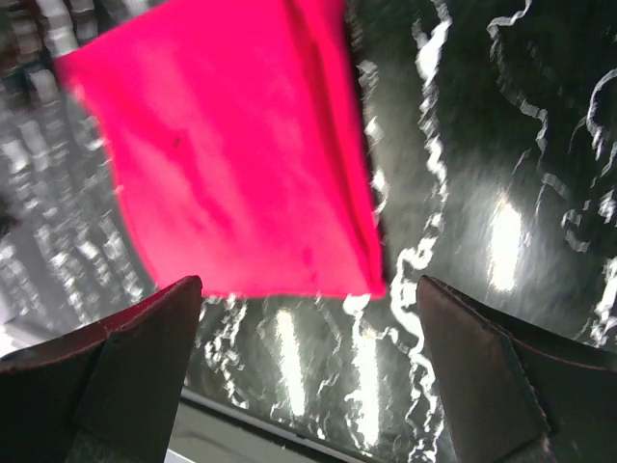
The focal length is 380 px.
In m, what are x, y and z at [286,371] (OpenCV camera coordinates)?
(-0.025, 0.135, 0.375)

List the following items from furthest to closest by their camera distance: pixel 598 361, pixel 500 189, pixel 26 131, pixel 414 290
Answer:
pixel 26 131
pixel 414 290
pixel 500 189
pixel 598 361

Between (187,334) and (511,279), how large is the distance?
0.199 m

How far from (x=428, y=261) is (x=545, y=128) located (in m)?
0.105

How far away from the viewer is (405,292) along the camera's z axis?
276mm

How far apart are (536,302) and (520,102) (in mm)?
122

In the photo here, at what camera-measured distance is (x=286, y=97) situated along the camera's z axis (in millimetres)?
224

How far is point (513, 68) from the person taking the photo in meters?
0.192

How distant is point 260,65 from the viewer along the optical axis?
0.736 feet

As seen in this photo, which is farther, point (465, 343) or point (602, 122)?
point (602, 122)

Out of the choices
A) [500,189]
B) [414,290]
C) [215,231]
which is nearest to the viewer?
[500,189]

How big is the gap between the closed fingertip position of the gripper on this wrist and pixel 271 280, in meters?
0.153

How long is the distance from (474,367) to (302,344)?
0.870 ft

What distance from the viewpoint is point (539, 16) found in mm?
180

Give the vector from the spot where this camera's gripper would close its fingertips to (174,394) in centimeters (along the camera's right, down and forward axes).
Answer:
(-4.2, 3.2, -2.9)

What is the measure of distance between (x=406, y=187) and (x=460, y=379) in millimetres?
156

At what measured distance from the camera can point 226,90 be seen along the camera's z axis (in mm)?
240

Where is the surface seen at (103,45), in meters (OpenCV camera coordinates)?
(-0.152, -0.139, 0.273)

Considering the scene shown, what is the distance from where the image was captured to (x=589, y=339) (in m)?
0.228

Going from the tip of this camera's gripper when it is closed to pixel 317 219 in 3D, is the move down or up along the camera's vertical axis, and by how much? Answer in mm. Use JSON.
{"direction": "up", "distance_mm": 30}

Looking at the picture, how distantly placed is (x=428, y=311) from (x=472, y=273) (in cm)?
12.7

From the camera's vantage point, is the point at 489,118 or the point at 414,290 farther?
the point at 414,290

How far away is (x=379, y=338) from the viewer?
0.304 m

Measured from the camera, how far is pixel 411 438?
0.333 m

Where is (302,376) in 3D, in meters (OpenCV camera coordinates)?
(-0.010, 0.138, 0.368)

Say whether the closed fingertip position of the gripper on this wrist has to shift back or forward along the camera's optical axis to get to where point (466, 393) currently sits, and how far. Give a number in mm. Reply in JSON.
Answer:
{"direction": "back", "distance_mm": 46}

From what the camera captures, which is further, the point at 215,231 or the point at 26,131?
the point at 26,131
